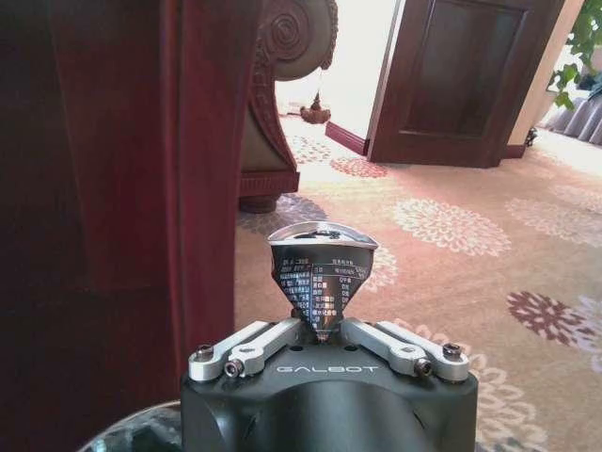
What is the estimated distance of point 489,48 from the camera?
1831mm

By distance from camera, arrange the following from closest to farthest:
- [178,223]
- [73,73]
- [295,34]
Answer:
1. [178,223]
2. [73,73]
3. [295,34]

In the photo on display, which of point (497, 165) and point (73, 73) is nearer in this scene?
point (73, 73)

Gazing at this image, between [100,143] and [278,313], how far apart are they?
504 millimetres

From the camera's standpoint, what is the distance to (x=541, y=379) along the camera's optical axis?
0.775m

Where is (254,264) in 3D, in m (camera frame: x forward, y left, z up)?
(1.006, 0.117, -0.100)

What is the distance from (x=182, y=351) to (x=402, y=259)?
2.770 ft

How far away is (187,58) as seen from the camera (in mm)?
277

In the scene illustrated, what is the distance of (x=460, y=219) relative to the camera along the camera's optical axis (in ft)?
4.725

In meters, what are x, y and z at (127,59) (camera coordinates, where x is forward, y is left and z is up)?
(0.572, 0.267, 0.263)

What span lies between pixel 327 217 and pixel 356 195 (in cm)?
27.8

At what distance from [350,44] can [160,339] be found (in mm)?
1953

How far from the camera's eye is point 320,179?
163.2 centimetres

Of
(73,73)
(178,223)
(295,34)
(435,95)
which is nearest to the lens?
(178,223)

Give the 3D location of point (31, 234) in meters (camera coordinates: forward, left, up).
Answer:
(0.634, 0.464, -0.013)

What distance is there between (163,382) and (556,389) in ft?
2.546

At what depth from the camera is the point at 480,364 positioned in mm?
788

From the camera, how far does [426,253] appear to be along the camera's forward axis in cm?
118.0

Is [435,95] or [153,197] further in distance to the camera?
[435,95]

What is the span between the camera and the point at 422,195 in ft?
5.337

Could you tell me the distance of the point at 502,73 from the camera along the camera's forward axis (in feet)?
6.283

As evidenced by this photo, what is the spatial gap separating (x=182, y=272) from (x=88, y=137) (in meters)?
0.371
